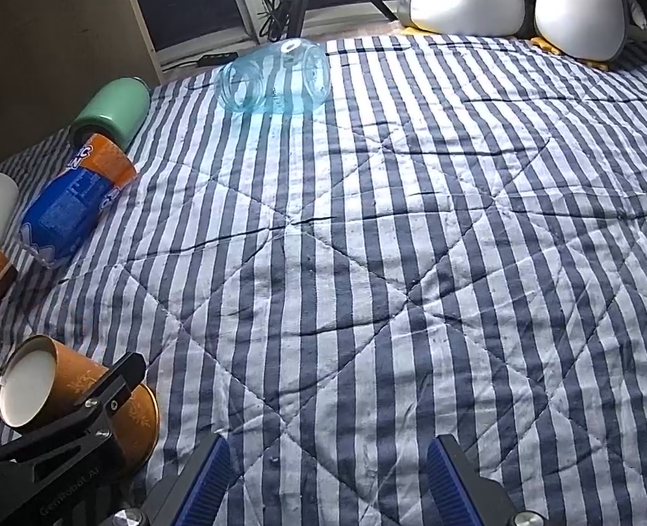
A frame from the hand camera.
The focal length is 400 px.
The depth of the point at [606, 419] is 17 centimeters.
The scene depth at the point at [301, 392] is 22 centimeters.
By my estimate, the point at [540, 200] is 26 centimeters from the camera.
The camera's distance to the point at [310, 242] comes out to 28 centimeters.
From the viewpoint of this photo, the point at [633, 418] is 17 centimeters away.
